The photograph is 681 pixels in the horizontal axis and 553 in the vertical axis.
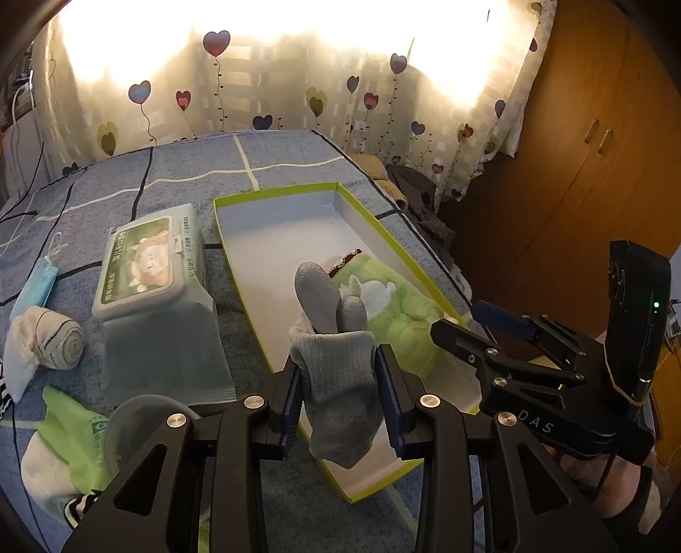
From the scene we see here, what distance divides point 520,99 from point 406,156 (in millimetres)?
469

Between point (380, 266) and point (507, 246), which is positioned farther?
point (507, 246)

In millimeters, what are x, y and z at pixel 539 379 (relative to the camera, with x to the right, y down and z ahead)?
(107, 50, 103)

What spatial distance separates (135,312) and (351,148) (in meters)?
0.700

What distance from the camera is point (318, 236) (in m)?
0.281

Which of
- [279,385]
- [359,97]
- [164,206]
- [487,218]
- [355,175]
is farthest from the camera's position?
[487,218]

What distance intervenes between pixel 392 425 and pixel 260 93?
0.601 metres

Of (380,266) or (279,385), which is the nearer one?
(279,385)

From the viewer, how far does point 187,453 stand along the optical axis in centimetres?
5.3

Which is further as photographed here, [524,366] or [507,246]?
[507,246]

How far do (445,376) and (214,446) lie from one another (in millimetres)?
175

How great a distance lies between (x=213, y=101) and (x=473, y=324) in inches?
25.00

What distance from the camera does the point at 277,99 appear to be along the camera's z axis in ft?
1.517

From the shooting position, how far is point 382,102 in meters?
0.589

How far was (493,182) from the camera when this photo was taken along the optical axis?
761 mm

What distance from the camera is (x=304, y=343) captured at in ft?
0.314

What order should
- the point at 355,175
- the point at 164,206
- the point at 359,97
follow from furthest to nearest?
the point at 359,97
the point at 355,175
the point at 164,206

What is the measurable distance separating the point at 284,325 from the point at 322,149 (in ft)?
1.147

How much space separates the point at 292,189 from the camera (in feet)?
0.934

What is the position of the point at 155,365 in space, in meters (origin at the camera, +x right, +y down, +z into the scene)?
(-0.102, 0.044, 0.114)

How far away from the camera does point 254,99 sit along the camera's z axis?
0.435 meters

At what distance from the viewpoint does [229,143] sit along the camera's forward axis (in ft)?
1.290

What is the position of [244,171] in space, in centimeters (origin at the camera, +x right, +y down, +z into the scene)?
(-13.8, -16.8, 34.2)
